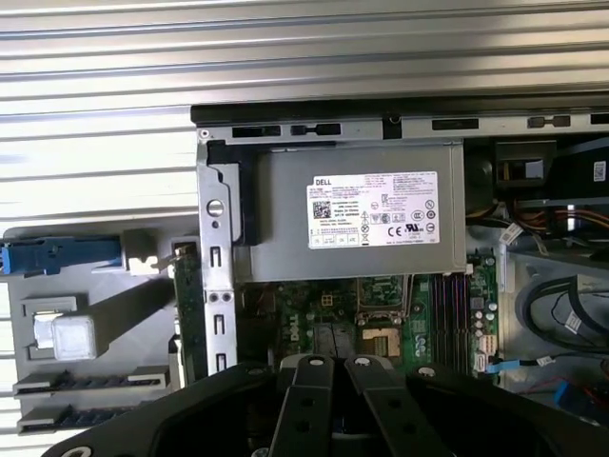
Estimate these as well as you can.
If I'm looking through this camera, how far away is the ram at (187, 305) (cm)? 31 centimeters.
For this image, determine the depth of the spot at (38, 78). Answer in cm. 37 centimeters.
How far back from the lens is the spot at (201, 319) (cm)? 34 centimeters.
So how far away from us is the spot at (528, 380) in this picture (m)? 0.39 meters.
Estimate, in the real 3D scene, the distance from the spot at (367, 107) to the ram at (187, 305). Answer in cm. 21 centimeters.
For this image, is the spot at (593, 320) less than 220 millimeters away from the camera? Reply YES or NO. NO.
